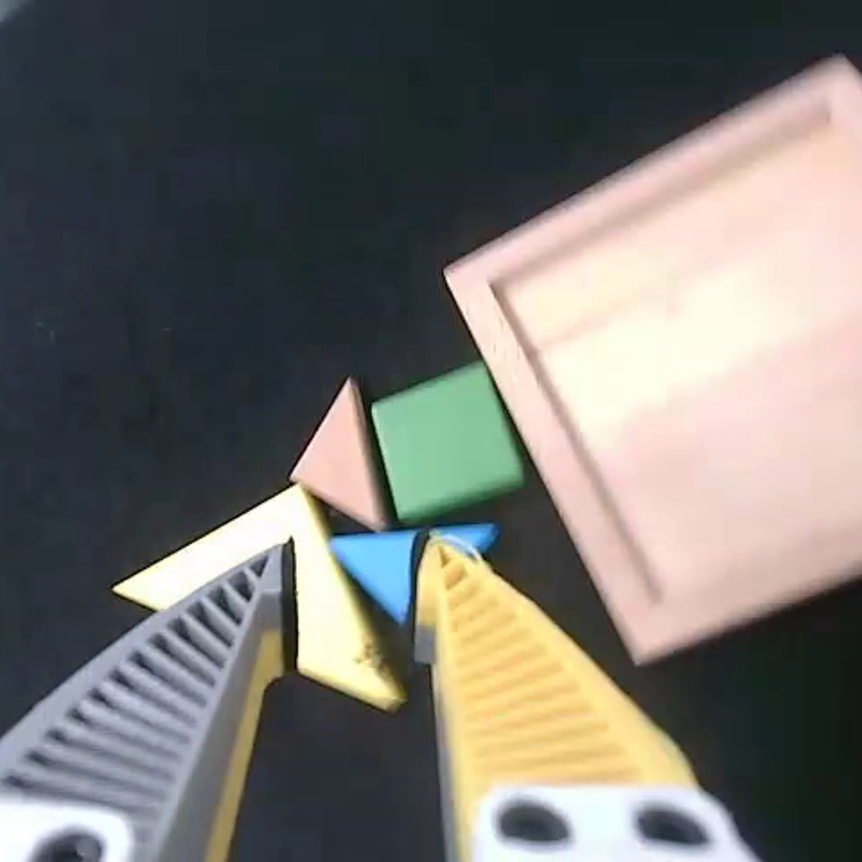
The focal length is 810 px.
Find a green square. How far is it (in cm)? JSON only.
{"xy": [444, 440], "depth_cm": 23.0}
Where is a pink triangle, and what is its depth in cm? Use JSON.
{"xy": [342, 467], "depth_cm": 24.3}
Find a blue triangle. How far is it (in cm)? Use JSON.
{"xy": [378, 566], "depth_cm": 22.8}
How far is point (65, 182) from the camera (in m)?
0.34
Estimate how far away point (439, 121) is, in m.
0.27
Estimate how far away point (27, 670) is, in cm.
27.4
